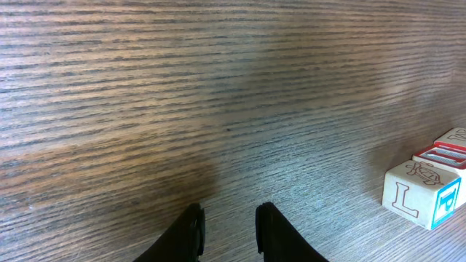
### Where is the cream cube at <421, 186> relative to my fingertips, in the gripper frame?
0.117 m right / 0.022 m down / 0.044 m forward

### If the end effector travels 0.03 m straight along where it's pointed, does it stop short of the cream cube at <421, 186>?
yes

